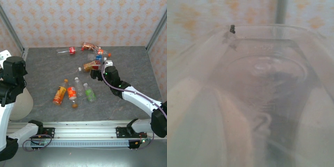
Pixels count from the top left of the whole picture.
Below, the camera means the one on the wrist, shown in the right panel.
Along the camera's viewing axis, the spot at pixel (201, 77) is 177 mm out.
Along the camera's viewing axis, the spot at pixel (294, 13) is 549 mm out.
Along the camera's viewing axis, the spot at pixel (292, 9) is 546 mm out.
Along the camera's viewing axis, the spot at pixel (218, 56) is 223 mm out.
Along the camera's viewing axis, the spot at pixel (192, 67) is 175 mm out.
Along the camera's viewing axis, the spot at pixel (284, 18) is 583 mm out.
